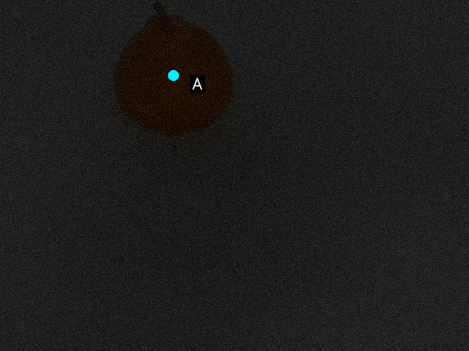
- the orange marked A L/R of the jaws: Left
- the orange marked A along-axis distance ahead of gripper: 33.9 cm
